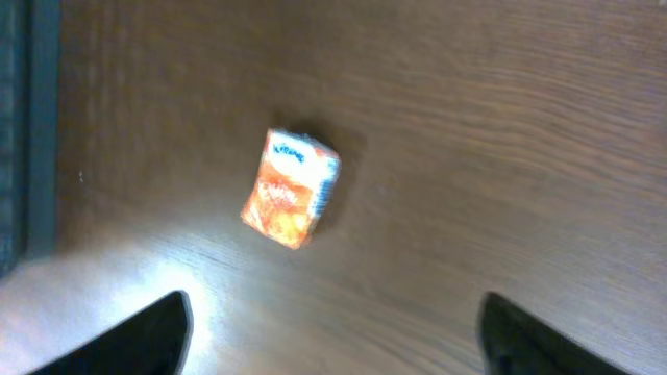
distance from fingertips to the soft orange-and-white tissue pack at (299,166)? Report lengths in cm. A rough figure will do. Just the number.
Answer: 15
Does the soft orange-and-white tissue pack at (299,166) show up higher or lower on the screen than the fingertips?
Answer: higher
